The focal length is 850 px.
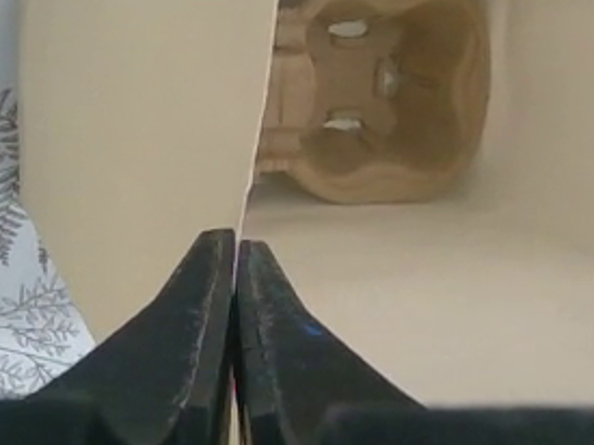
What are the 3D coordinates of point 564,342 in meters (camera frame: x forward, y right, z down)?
(0.274, 0.084, 0.037)

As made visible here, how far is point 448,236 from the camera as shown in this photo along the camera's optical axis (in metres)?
0.368

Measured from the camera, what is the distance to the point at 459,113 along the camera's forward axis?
39.9cm

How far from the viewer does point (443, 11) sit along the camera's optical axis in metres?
0.391

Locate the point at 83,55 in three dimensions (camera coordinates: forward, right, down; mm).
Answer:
(245, -63, -50)

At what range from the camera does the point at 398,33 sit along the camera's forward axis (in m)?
0.404

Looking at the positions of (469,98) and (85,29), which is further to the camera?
(469,98)

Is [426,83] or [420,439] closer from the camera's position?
[420,439]

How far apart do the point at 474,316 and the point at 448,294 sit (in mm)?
19

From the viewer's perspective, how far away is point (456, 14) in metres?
0.389

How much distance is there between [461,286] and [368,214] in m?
0.084

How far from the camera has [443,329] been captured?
0.914 feet

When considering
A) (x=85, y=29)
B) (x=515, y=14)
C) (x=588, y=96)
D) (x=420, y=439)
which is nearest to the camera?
(x=420, y=439)

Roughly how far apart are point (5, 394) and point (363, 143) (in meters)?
0.209

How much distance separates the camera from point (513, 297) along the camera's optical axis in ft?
1.010

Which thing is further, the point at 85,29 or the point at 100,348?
the point at 85,29

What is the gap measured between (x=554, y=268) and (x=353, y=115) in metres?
0.123

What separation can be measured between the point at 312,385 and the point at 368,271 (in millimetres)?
242

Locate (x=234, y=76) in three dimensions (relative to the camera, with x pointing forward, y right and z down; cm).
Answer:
(15.0, -1.1, -2.6)

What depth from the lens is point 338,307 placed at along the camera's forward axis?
0.290m

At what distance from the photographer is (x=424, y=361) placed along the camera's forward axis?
25.7 centimetres

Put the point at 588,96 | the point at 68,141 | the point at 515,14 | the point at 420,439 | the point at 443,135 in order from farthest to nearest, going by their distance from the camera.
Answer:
the point at 443,135 → the point at 515,14 → the point at 588,96 → the point at 68,141 → the point at 420,439

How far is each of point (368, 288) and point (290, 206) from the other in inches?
3.61
